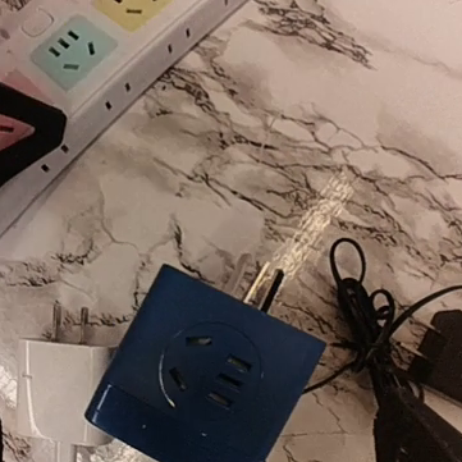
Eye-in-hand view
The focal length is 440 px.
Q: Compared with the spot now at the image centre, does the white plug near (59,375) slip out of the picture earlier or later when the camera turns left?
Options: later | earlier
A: later
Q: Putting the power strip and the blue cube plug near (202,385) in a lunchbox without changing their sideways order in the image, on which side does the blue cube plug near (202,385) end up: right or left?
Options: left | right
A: right
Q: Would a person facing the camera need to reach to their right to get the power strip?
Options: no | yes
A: yes
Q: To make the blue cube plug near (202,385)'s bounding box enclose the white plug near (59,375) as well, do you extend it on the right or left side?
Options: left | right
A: left
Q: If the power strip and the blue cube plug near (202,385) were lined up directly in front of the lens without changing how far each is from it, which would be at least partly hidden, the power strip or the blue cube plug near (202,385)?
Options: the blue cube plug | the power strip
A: the power strip
